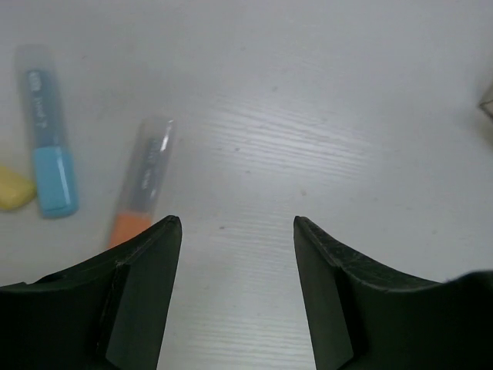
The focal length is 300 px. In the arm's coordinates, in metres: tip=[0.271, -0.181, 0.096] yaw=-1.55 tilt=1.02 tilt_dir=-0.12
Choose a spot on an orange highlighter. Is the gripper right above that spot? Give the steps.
Orange highlighter: at (142, 181)
Spot straight below the gripper: (215, 223)
Gap right in the picture ≈ -0.054 m
Gap up in the picture ≈ 0.030 m
Picture right, in the arm's axes = (cos(yaw), sin(yaw)) = (cos(-1.55), sin(-1.55)) = (0.021, -1.000)
Picture up, in the arm's axes = (-sin(yaw), cos(yaw)) = (1.000, 0.021)
Move = gap right × picture right + gap up × picture up = -0.054 × (0.021, -1.000) + 0.030 × (1.000, 0.021) = (0.029, 0.055) m
Goal = tip + move = (0.271, -0.181) + (0.029, 0.055) = (0.300, -0.126) m
Length of the move = √(0.029² + 0.055²) = 0.062 m
Lined up (within 0.02 m)? 0.062 ≥ 0.02, so no
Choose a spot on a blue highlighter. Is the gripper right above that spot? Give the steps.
Blue highlighter: at (48, 139)
Spot straight below the gripper: (215, 223)
Gap right in the picture ≈ -0.117 m
Gap up in the picture ≈ 0.057 m
Picture right, in the arm's axes = (cos(yaw), sin(yaw)) = (cos(-1.55), sin(-1.55)) = (0.021, -1.000)
Picture up, in the arm's axes = (-sin(yaw), cos(yaw)) = (1.000, 0.021)
Move = gap right × picture right + gap up × picture up = -0.117 × (0.021, -1.000) + 0.057 × (1.000, 0.021) = (0.055, 0.118) m
Goal = tip + move = (0.271, -0.181) + (0.055, 0.118) = (0.326, -0.063) m
Length of the move = √(0.055² + 0.118²) = 0.130 m
Lined up (within 0.02 m)? 0.130 ≥ 0.02, so no
